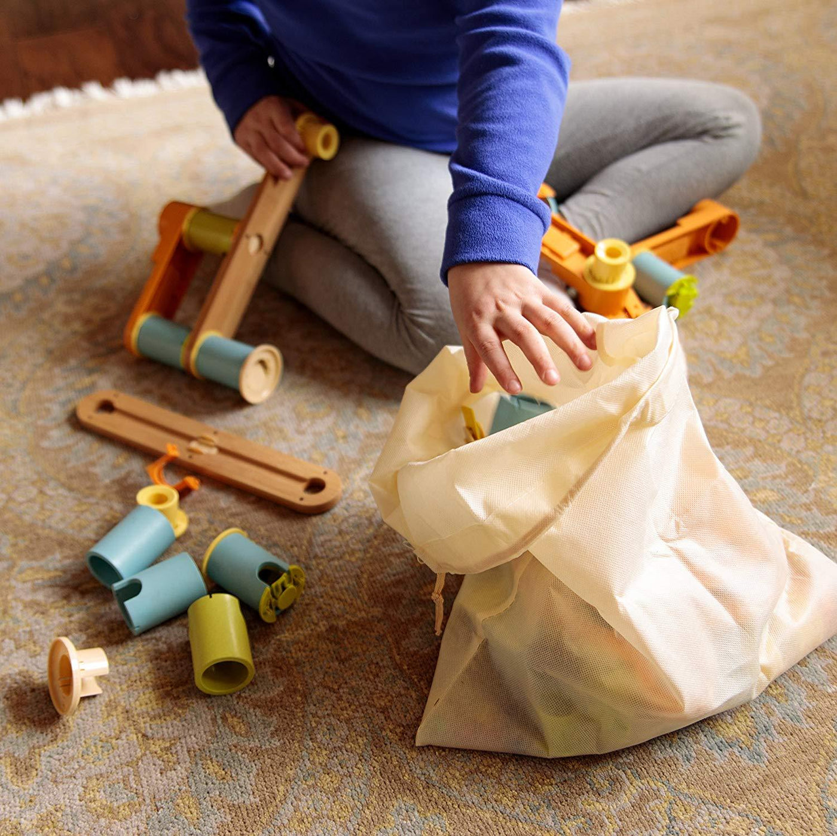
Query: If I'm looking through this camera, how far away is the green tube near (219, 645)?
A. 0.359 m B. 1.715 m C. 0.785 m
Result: C
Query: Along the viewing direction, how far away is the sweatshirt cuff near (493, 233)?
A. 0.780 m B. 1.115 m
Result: A
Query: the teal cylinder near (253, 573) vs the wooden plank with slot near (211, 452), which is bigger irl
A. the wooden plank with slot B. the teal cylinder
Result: A
